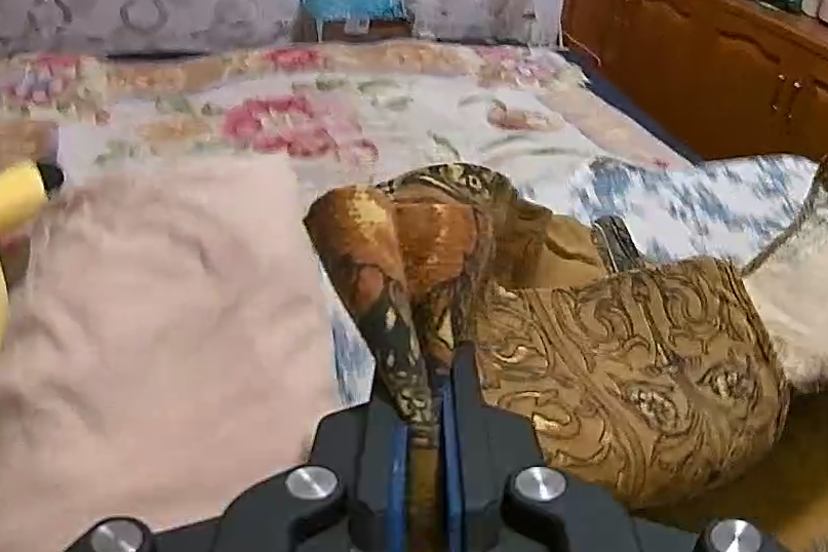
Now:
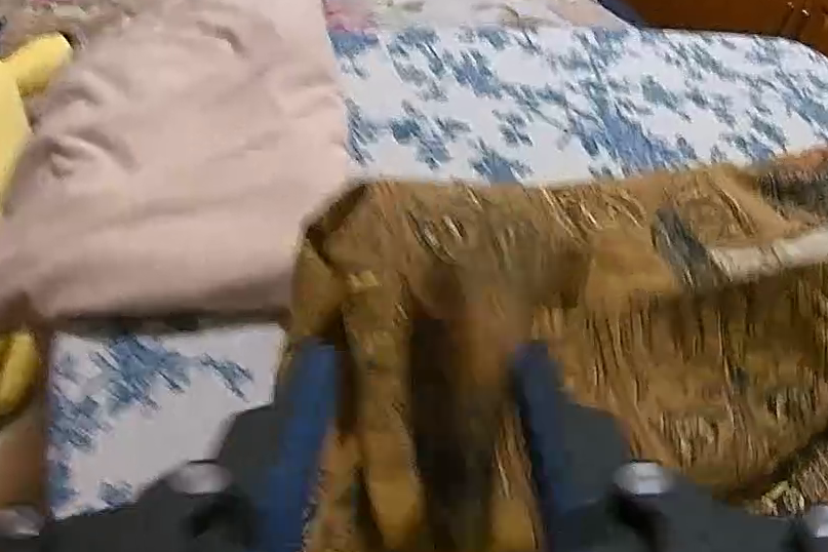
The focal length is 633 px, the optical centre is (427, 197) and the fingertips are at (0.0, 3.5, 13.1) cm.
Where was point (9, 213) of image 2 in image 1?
out of view
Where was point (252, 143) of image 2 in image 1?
[233, 405]
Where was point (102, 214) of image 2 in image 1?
[76, 496]
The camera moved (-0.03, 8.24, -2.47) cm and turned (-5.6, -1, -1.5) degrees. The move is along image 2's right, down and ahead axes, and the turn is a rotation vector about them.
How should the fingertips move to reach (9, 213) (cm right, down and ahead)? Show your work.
In image 1: out of view, so can't triangulate
Depth ≈ 23.7 cm
Right of the camera ≈ -18.6 cm
Down from the camera ≈ 0.7 cm
Offset = (right, down, depth) - fingertips = (-18.6, 0.7, 23.7) - (0.0, 3.5, 13.1) = (-18.6, -2.8, 10.6) cm
Is that point where the fingertips would close? no
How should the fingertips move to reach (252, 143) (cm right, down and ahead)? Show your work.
In image 1: (233, 405)
Lens distortion: too large to triangulate
Depth ≈ 27.5 cm
Right of the camera ≈ -7.8 cm
Down from the camera ≈ -2.4 cm
Offset = (right, down, depth) - fingertips = (-7.8, -2.4, 27.5) - (0.0, 3.5, 13.1) = (-7.8, -5.9, 14.4) cm
Is that point where the fingertips would close? no
